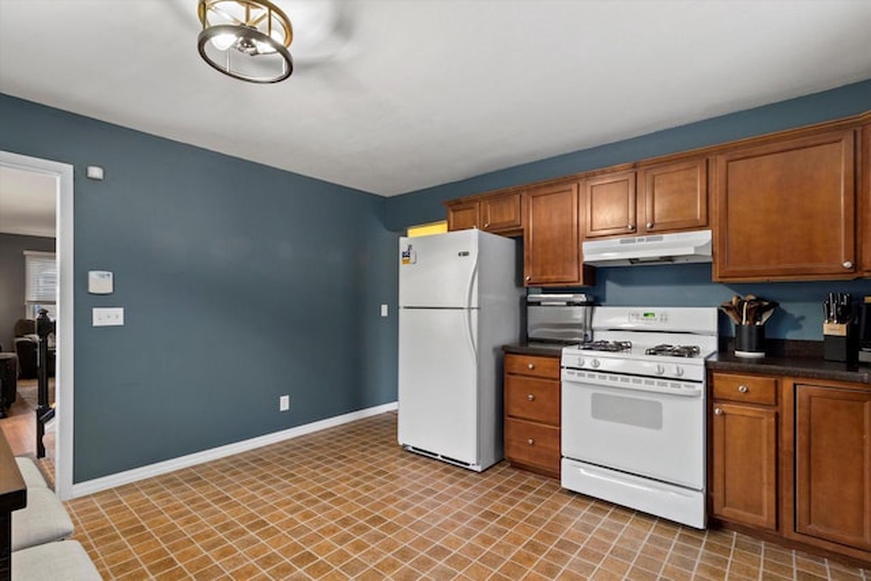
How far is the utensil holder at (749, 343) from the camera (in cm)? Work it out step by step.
Opposite edges: (750, 324), (750, 358)
Real span ≈ 19.5 cm
Span in the image = 358 − 324 = 34 px
Focal length ≈ 430 px
Depth = focal length × real span ÷ span in the image = 430 × 19.5 ÷ 34 = 246.6 cm
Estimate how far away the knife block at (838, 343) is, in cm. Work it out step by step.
Opposite edges: (840, 323), (840, 363)
Real span ≈ 20.9 cm
Span in the image = 363 − 323 = 40 px
Depth = focal length × real span ÷ span in the image = 430 × 20.9 ÷ 40 = 224.7 cm
